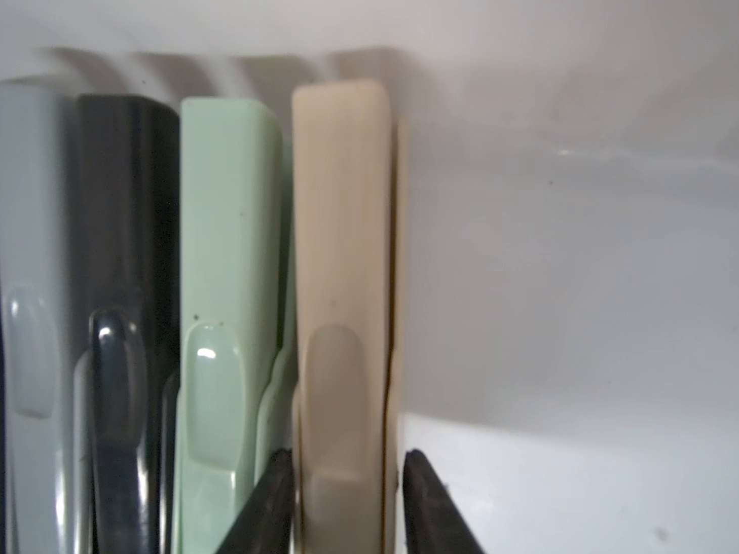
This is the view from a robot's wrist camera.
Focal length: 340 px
What's the camera depth reading for the spot @ x=342, y=225 (centimeters)?

approximately 7.1 centimeters

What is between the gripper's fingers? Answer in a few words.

A beige plastic clip

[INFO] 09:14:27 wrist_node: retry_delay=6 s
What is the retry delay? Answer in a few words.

6 s

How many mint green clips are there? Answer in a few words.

One

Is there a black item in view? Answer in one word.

Yes

